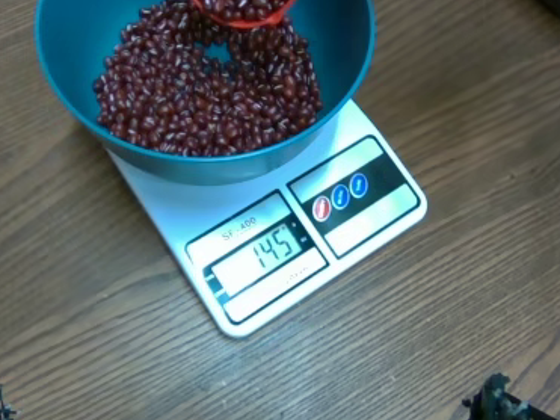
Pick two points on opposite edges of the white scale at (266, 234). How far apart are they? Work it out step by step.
True size ≈ 15.1 cm
Edge pixels: (170, 252), (370, 123)
Apparent size = sqrt((370 - 170)^2 + (252 - 123)^2) = 238 px
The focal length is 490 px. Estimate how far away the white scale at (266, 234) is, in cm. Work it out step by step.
Distance from the camera = focal length * true size / apparent size = 490 * 15.1 / 238 = 31.1 cm
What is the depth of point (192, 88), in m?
0.285
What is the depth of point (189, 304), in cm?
29.5
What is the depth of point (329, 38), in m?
0.284
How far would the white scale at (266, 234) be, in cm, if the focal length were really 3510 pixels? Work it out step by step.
Distance from the camera = focal length * true size / apparent size = 3510 * 15.1 / 238 = 222.7 cm
